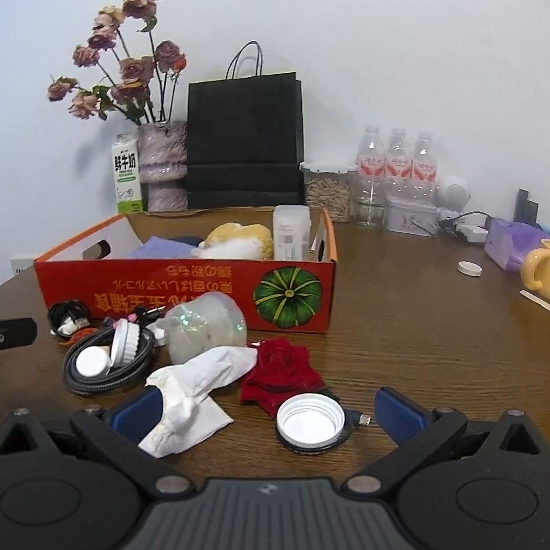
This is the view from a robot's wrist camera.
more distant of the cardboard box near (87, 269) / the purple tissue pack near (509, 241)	the purple tissue pack
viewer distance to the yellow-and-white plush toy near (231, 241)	39.0 centimetres
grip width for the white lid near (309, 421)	4.3 centimetres
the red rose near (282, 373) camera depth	21.8 centimetres
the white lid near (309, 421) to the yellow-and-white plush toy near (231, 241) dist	25.9 centimetres
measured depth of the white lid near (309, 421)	19.6 centimetres
